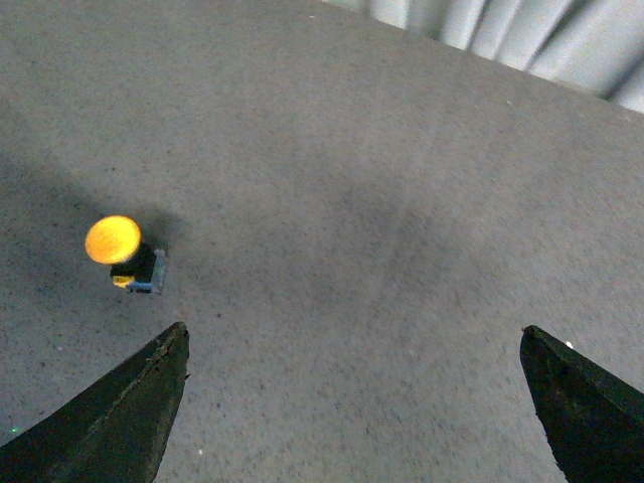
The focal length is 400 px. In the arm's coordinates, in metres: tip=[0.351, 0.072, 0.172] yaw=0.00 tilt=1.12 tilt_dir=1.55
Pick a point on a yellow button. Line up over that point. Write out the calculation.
Yellow button: pixel (113, 240)
Spot straight below the gripper: (317, 454)
Offset right in the image: about -0.153 m
Offset up in the image: about 0.127 m
Image right, in the arm's axes = (cos(yaw), sin(yaw)) = (cos(0.00), sin(0.00)) = (1.000, 0.000)
Image up, in the arm's axes = (-sin(yaw), cos(yaw)) = (0.000, 1.000)
Move = offset right * image right + offset up * image up = -0.153 * (1.000, 0.000) + 0.127 * (0.000, 1.000) = (-0.153, 0.127) m
Target = tip + move = (0.351, 0.072) + (-0.153, 0.127) = (0.198, 0.199) m
Distance to move = sqrt((-0.153)^2 + 0.127^2) = 0.199 m
Lined up already (within 0.02 m)? 0.199 >= 0.02, so no
